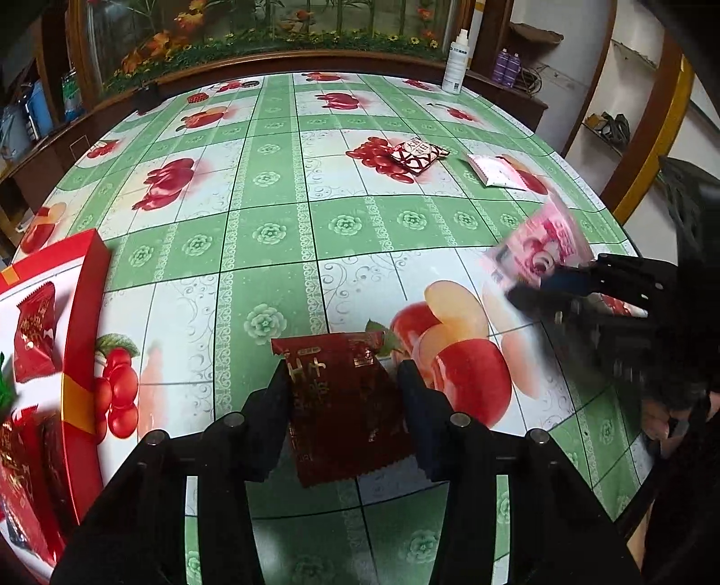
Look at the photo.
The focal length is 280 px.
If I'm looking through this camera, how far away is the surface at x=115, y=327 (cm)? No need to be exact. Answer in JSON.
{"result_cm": 13}
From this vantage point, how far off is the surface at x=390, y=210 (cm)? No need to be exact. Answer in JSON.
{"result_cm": 20}
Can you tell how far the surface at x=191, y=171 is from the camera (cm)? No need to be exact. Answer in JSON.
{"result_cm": 22}
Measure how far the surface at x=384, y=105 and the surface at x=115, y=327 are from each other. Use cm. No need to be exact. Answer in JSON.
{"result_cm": 43}
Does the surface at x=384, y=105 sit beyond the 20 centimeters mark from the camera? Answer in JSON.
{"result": true}
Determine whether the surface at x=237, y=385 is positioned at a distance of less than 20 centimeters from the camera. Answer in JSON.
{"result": true}
